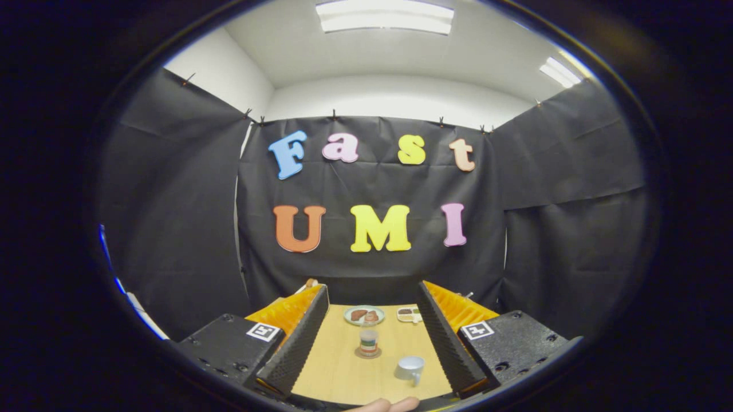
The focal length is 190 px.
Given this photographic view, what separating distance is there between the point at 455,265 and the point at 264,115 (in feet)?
7.498

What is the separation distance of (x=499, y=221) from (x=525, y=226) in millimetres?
217

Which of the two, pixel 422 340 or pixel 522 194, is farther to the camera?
pixel 522 194

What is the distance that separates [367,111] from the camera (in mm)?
1329

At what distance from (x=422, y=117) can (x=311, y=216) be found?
1.245 meters

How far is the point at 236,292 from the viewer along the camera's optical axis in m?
0.819

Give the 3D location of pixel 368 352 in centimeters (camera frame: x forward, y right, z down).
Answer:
(44.9, -1.1, 52.3)

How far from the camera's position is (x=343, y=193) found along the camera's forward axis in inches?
42.84

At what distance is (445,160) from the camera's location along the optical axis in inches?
45.97

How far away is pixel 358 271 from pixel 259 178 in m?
0.905

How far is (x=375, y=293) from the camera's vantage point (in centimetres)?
99.3

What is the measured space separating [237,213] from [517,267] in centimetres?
186.3

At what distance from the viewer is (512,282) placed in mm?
928

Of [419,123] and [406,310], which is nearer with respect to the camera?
[406,310]

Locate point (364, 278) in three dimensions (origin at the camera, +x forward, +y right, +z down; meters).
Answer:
(1.003, -0.042, 0.423)

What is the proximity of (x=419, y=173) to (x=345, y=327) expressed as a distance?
1081mm

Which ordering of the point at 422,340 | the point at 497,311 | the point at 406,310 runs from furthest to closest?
the point at 497,311, the point at 406,310, the point at 422,340

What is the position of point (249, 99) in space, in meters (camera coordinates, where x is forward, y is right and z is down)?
(1.221, -1.225, -1.315)

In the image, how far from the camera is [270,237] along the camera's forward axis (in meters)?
1.003

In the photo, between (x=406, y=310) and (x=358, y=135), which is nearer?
(x=406, y=310)

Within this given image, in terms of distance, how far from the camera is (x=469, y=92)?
1430 millimetres

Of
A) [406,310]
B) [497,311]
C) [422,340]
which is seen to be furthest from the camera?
[497,311]

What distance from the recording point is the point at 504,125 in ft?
3.366
